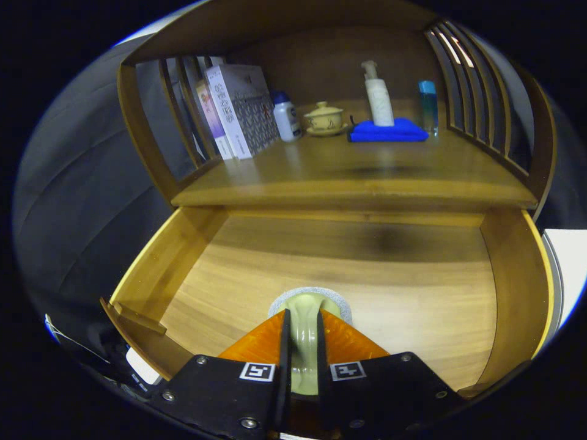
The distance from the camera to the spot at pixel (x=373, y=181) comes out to 19.4 centimeters.
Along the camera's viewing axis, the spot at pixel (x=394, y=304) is 18.5 centimeters out.
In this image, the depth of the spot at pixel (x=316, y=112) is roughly 33.6 centimeters.
